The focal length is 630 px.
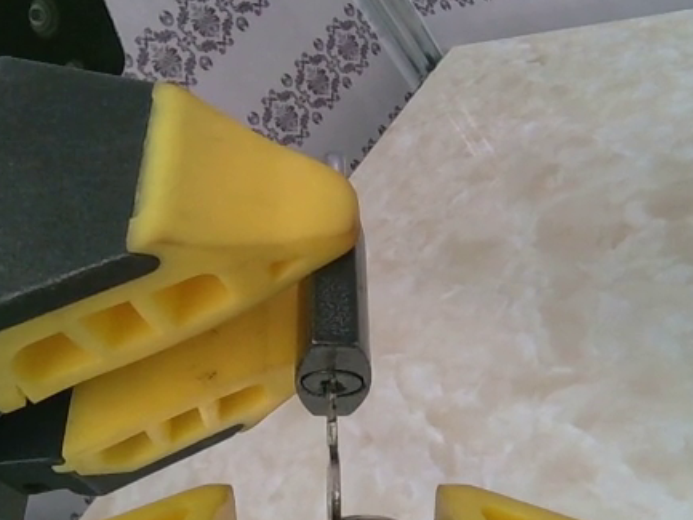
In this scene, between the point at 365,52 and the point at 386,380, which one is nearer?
the point at 386,380

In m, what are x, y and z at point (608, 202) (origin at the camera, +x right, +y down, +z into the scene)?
(0.180, -0.039, 0.435)

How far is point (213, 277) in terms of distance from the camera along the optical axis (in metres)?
0.100

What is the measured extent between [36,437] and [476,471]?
0.950 ft

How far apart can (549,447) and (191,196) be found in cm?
30.6

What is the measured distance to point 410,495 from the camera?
0.375 meters

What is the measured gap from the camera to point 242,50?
0.674m

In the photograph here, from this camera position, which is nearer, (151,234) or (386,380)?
(151,234)

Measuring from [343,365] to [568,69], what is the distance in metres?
0.536

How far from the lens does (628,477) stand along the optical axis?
0.308 meters

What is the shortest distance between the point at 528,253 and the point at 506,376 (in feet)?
0.332

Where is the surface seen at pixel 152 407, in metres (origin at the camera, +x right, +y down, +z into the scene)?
(-0.038, 0.029, 0.120)

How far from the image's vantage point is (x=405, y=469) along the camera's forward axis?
1.275 feet

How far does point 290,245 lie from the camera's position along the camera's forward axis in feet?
0.321

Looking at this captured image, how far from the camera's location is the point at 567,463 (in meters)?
0.331

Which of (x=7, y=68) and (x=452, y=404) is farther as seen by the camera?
(x=452, y=404)

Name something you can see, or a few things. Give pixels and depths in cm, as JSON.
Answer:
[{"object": "padlock", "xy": [333, 327], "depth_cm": 10.1}]

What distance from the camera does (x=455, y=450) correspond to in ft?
1.240
